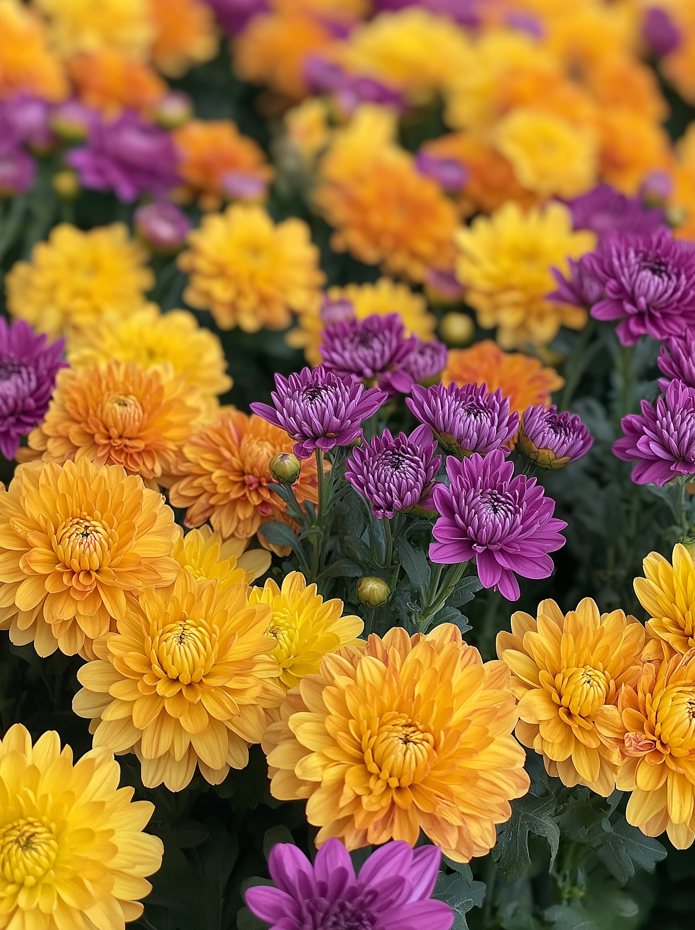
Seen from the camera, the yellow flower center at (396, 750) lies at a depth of 39.5 cm.
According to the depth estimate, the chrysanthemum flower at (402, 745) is 39.6 cm from the camera.
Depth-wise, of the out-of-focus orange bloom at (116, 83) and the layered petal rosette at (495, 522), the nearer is the layered petal rosette.
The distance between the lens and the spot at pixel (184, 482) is 49.3 cm.
